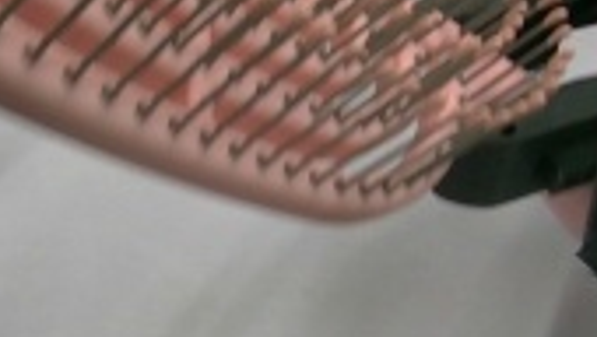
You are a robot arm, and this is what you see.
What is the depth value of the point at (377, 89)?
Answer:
Depth: 0.119 m.
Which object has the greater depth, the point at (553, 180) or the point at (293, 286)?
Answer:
Looks like the point at (293, 286).
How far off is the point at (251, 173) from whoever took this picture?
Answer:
About 0.104 m from the camera.
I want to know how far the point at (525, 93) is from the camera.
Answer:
The depth is 0.136 m.
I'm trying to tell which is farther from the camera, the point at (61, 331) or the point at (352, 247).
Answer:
The farther one is the point at (352, 247).
